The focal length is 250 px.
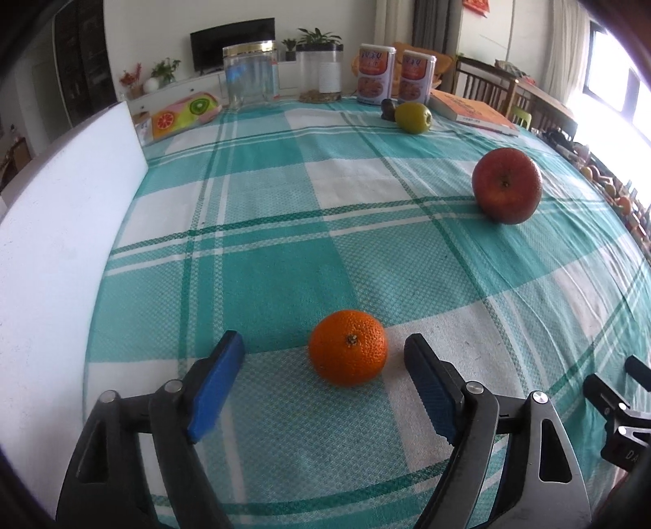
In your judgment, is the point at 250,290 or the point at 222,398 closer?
the point at 222,398

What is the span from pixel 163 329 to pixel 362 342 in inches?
4.30

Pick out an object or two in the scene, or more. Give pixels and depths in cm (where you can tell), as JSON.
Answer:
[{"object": "green apple", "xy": [413, 117], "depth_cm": 27.1}, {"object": "table", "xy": [285, 204], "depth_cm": 18.6}, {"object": "white board", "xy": [61, 244]}, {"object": "red apple", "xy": [507, 184], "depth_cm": 15.0}, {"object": "orange", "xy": [347, 347], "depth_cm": 9.5}]

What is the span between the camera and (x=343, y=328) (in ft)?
0.33

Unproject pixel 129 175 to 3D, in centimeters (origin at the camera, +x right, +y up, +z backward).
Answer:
(-20.2, 9.8, -19.2)

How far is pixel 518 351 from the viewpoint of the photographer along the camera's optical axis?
0.365 ft

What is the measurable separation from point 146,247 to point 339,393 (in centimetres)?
17.1

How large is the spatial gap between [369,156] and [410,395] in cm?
22.2

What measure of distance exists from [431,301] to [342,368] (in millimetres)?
72

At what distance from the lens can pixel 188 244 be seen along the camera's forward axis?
6.30 inches

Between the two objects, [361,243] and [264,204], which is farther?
[264,204]

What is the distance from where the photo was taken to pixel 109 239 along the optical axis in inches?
6.14

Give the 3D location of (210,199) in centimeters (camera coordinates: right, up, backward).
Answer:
(-9.5, 5.9, -19.3)

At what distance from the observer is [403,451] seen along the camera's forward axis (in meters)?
0.09

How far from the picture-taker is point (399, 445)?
0.09m

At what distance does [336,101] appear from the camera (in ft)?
1.23

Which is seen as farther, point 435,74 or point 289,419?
point 435,74

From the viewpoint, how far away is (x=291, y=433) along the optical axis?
9.3 centimetres
